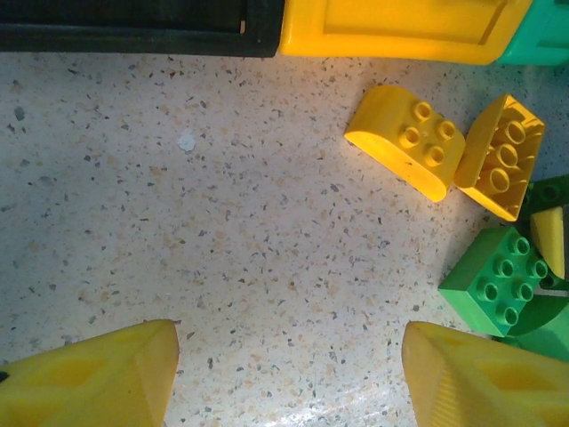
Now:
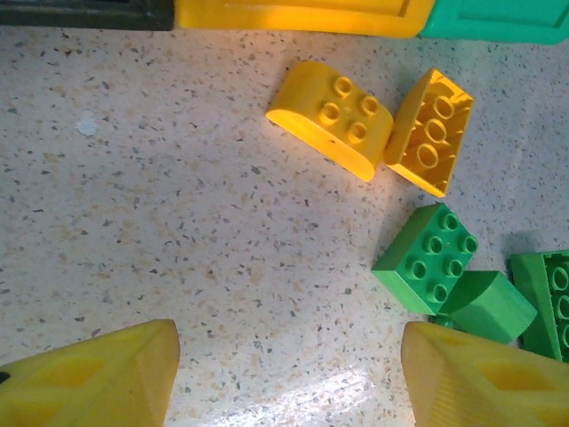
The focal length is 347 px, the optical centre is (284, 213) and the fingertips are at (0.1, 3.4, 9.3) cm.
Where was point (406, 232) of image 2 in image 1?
[472, 253]
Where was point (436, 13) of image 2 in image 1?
[515, 42]
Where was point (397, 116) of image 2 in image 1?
[467, 139]
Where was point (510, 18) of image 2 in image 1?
out of view
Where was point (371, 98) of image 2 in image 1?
[448, 122]
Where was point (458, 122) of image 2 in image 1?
[529, 147]
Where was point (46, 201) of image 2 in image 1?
[151, 211]
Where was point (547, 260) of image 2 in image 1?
out of view
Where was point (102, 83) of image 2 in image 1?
[200, 102]
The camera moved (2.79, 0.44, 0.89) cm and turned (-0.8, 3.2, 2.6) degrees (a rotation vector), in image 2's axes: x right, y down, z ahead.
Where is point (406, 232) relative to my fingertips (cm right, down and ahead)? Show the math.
In image 1: (472, 253)
Lens distortion: small
With the camera's turn undone = (472, 253) rotated by (0.8, -3.2, -2.6) degrees = (449, 239)
Shift in x = 449 − 406 = 43 px
Pixels from centre = 449 − 284 = 165 px
Depth = (focal length × move right − pixels from centre × move ahead) / shift = (347 × 2.79 − 165 × 0.89) / 43 = (968.13 − 146.85) / 43 = 821.28 / 43 = 19.1 cm
Right of the camera = (x − centre x) × depth / focal length = (406 − 284) × 19.1 / 347 = 6.7 cm
Down from the camera = (y − centre y) × depth / focal length = (232 − 213) × 19.1 / 347 = 1.0 cm
From the fingertips = (right, down, depth) − fingertips = (6.7, 1.0, 19.1) − (0.1, 3.4, 9.3) = (6.6, -2.4, 9.8) cm
Would the fingertips close on that exact spot? no
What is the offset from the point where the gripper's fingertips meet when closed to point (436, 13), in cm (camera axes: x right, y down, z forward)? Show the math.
In image 1: (515, 42)
Lens distortion: small
With the camera's turn undone = (515, 42) rotated by (0.8, -3.2, -2.6) degrees = (482, 32)
Shift in x = 482 − 436 = 46 px
Pixels from centre = 482 − 284 = 198 px
Depth = (focal length × move right − pixels from centre × move ahead) / shift = (347 × 2.79 − 198 × 0.89) / 46 = (968.13 − 176.22) / 46 = 791.91 / 46 = 17.2 cm
Right of the camera = (x − centre x) × depth / focal length = (436 − 284) × 17.2 / 347 = 7.5 cm
Down from the camera = (y − centre y) × depth / focal length = (13 − 213) × 17.2 / 347 = -9.9 cm
From the fingertips = (right, down, depth) − fingertips = (7.5, -9.9, 17.2) − (0.1, 3.4, 9.3) = (7.4, -13.3, 7.9) cm
Would the fingertips close on that exact spot? no
